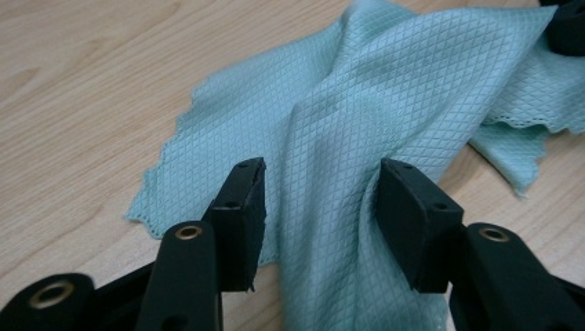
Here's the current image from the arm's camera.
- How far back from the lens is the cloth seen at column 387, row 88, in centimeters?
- About 10.5 cm.
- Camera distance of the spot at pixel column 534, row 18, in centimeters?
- Somewhere near 10.2 cm.
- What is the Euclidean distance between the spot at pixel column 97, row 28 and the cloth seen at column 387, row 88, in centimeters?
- Straight line: 16.7 cm.
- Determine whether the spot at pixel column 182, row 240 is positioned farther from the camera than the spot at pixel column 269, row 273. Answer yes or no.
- No
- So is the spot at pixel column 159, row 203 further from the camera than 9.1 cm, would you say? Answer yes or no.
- Yes
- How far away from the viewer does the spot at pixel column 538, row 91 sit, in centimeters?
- Close to 11.9 cm.
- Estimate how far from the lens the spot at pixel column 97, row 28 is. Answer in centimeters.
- Looks like 17.0 cm.
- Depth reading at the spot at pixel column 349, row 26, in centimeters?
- The depth is 12.3 cm.
